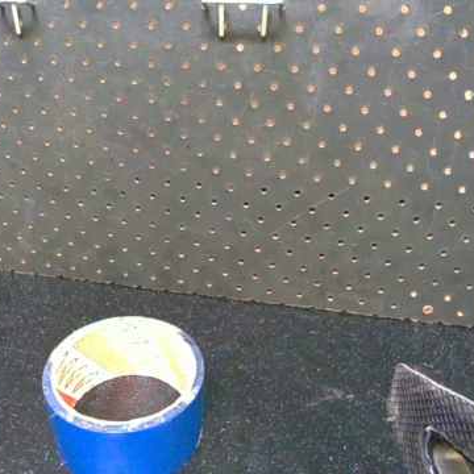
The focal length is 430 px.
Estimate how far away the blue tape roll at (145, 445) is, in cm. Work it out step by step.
Actual span ≈ 8.6 cm
Edges: (45, 395), (202, 395)
Span in pixels = 202 - 45 = 157 px
Distance from the camera = focal length × actual span / span in pixels = 430 × 8.6 / 157 = 23.6 cm
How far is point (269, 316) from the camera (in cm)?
36.8
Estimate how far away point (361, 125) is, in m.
0.305
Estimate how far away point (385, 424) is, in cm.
27.5
